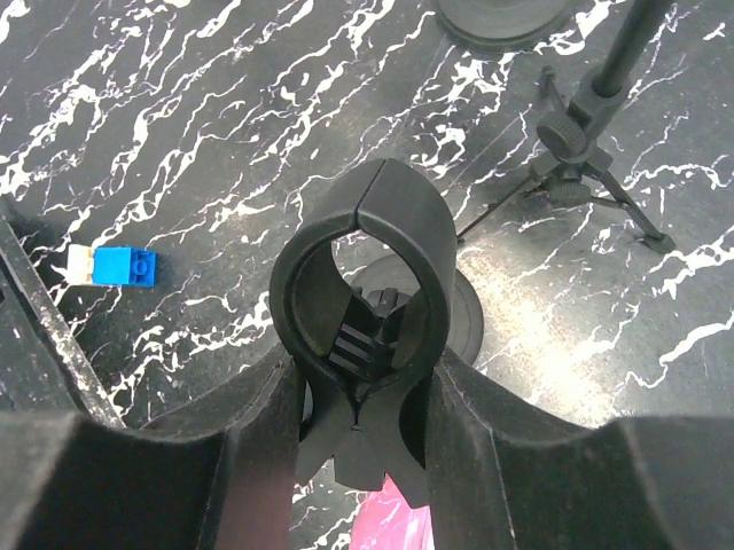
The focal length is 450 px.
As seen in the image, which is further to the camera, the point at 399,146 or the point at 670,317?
the point at 399,146

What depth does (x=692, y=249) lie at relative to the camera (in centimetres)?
31.3

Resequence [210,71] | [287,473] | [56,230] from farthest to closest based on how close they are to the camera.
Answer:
[56,230] > [210,71] > [287,473]

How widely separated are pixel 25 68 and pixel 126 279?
28.5 centimetres

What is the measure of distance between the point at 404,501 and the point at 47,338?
384mm

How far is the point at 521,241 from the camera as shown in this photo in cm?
34.1

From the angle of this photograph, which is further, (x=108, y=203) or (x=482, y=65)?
(x=108, y=203)

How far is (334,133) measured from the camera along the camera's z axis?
15.07 inches

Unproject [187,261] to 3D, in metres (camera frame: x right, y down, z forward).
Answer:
(-0.163, -0.016, 0.406)

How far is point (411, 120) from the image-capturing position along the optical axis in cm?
36.8

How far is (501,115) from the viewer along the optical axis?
35.1cm

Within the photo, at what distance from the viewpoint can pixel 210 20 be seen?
0.421 meters

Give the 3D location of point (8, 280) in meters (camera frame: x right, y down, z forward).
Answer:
(-0.370, 0.001, 0.458)

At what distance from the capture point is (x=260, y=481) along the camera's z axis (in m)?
0.075

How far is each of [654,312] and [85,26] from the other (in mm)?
584

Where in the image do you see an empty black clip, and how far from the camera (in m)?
(362, 275), 0.361 m

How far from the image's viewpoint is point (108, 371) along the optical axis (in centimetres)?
41.7

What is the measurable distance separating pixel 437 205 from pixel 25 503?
4.29 inches
